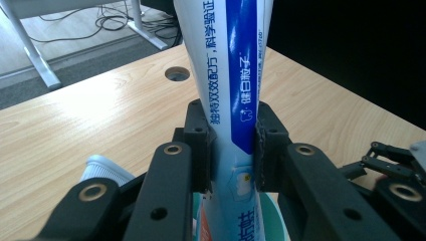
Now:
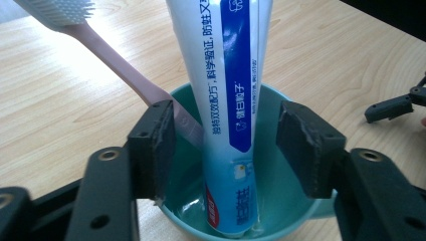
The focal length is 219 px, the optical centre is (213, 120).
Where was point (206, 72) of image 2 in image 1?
moved
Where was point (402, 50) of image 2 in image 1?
[359, 113]
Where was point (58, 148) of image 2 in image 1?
hidden
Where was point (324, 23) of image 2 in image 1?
[296, 90]
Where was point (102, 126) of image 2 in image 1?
hidden
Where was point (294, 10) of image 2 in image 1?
[272, 79]
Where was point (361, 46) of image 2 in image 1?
[326, 111]
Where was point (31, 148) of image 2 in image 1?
hidden
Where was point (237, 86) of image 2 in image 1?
moved
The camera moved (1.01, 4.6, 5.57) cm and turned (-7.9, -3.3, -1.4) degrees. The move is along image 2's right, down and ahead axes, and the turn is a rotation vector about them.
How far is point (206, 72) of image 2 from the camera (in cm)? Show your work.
Match in image 1: it moved, so can't triangulate
Depth: about 8.5 cm
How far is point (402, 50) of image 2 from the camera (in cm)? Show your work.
Match in image 1: (359, 113)
Lens distortion: small
Without the rotation = (359, 113) rotated by (7.9, 3.3, 1.4) degrees = (381, 85)
Shift in y = 85 - 50 = 35 px
Pixels from centre = 85 - 120 = -35 px
Depth = (focal length * move down - pixels from centre * move ahead) / shift = (219 * 4.6 - (-35) * 5.57) / 35 = (1007.4 - (-194.95)) / 35 = 1202.35 / 35 = 34.4 cm
